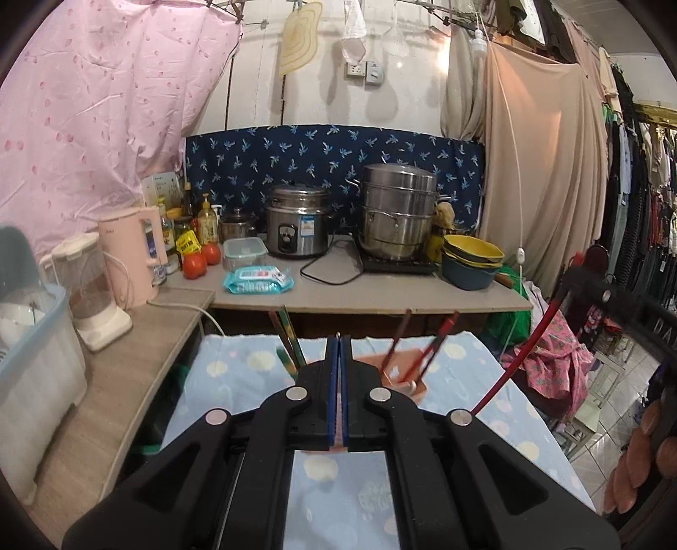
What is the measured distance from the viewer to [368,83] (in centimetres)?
101.7

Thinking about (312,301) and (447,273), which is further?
(447,273)

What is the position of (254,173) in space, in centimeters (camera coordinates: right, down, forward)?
(-39.0, -46.3, 108.5)

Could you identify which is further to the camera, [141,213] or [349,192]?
[349,192]

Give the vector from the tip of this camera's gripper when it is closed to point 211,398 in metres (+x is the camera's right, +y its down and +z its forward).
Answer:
(-0.227, 0.185, 0.254)

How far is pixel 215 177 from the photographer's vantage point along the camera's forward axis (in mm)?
1083

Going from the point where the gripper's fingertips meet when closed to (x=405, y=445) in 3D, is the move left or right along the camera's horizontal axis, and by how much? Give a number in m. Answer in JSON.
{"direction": "right", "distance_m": 0.018}

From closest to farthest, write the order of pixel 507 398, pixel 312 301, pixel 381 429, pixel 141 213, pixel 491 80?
pixel 381 429
pixel 507 398
pixel 141 213
pixel 312 301
pixel 491 80

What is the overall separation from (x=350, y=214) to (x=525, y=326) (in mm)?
948

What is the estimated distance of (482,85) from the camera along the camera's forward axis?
0.864 m

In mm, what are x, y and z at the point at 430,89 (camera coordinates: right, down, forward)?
(476, -965, 1045)

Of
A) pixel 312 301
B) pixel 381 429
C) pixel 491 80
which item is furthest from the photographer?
pixel 491 80

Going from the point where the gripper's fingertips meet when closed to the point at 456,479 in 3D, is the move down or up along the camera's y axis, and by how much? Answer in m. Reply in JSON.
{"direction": "down", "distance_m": 0.020}

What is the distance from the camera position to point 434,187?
2.695ft

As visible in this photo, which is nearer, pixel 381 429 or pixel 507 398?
pixel 381 429

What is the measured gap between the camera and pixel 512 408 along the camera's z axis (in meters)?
0.396

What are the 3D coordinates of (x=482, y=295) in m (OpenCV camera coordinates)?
(0.509, 0.073, 0.821)

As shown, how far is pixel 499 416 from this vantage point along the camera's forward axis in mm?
381

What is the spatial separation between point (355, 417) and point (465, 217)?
1.220 m

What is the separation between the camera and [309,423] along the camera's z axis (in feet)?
0.227

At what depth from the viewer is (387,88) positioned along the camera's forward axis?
1.038 meters

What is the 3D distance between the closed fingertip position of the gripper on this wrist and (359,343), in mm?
475

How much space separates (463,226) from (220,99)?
134.7 cm

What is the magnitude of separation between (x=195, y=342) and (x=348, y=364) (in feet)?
1.963

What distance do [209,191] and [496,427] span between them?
1.383m

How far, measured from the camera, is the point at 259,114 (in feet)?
3.444

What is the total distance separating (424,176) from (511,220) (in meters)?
0.630
